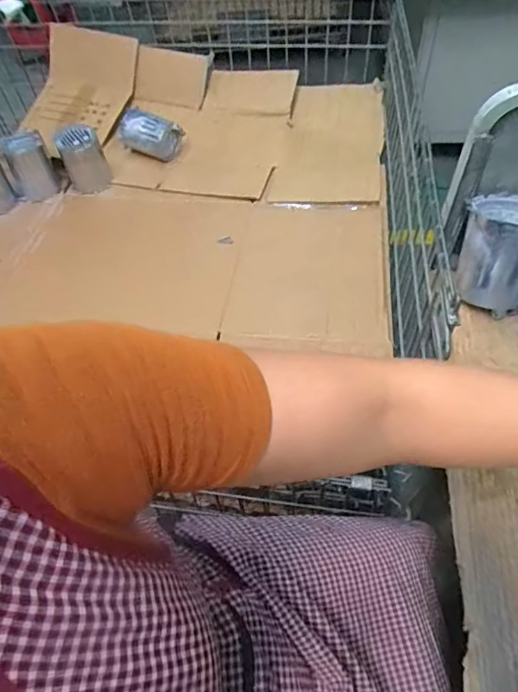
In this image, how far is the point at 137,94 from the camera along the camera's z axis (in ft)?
4.04

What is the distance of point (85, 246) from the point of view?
1.08 metres

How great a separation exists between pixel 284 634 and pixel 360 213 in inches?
29.50

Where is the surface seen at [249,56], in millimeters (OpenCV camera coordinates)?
(-23, -718, 1165)

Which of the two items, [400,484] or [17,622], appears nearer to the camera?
[17,622]

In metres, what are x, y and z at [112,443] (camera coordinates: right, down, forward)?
(-0.068, 0.045, 0.215)

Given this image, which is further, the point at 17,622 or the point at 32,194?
the point at 32,194

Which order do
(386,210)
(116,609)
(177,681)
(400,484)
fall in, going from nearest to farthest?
(116,609), (177,681), (386,210), (400,484)

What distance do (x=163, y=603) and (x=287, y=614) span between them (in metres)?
0.28

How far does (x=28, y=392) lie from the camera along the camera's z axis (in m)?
0.20

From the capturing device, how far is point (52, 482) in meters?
0.20

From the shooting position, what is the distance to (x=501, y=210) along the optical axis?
579 millimetres

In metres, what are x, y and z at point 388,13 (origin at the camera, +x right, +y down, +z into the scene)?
(0.295, -0.755, 1.066)

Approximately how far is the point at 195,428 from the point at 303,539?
0.40 metres

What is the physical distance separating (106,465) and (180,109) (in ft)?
3.98

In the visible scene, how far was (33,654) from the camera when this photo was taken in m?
0.20

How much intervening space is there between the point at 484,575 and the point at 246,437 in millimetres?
300

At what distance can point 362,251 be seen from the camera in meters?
0.86

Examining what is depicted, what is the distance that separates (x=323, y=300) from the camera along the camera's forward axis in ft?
2.83

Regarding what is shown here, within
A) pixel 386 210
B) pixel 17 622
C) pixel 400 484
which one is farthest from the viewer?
pixel 400 484

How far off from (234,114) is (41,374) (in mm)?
1156

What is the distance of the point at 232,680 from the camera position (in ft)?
1.30
